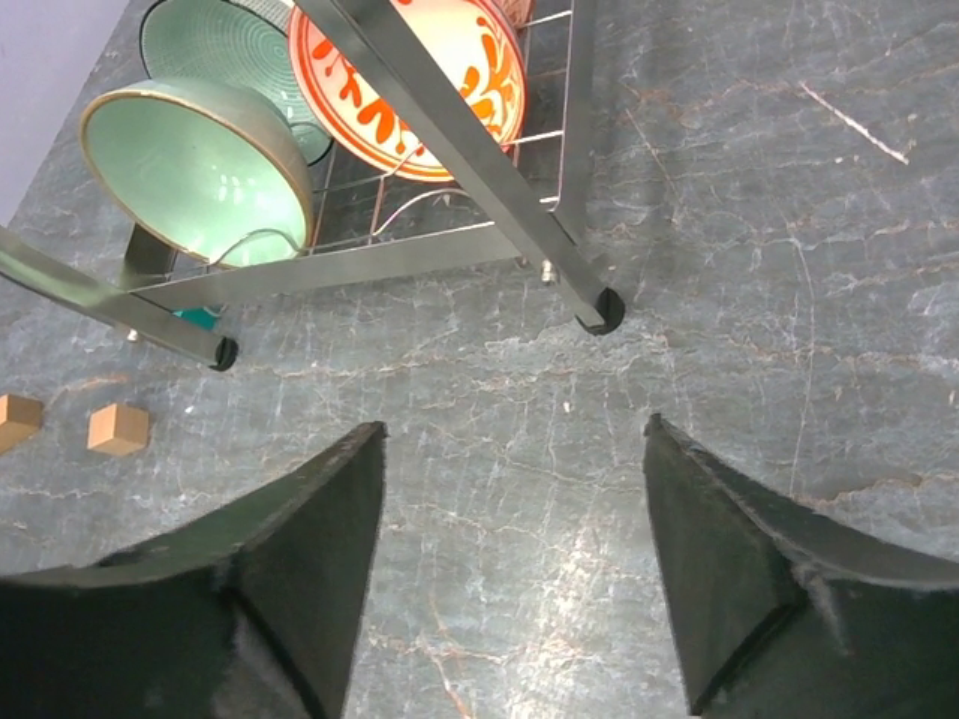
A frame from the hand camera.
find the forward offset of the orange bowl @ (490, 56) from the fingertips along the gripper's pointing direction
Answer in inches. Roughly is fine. approx. 10 inches
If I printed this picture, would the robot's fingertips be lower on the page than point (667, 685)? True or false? false
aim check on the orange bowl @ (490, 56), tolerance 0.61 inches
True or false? false
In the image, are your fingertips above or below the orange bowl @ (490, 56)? below
